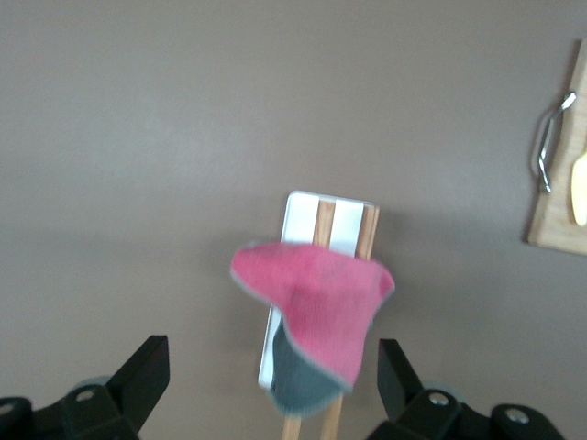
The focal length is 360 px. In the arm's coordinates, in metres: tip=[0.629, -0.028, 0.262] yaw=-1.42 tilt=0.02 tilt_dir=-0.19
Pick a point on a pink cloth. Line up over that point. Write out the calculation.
Pink cloth: at (328, 293)
Where the gripper would land: (283, 284)
Error right in the picture ~ 0.038 m
Error up in the picture ~ -0.006 m
Picture right, in the arm's axes = (cos(yaw), sin(yaw)) = (cos(-1.42), sin(-1.42)) = (0.150, -0.989)
Picture up, in the arm's axes = (-sin(yaw), cos(yaw)) = (0.989, 0.150)
Move = error right * picture right + error up * picture up = 0.038 * (0.150, -0.989) + (-0.006) * (0.989, 0.150) = (0.000, -0.038) m
New position = tip + move = (0.629, -0.028) + (0.000, -0.038) = (0.629, -0.066) m
Length of the move = sqrt(0.000**2 + (-0.038)**2) = 0.038 m
Lined up before moving (within 0.02 m)? 0.038 >= 0.02, so no
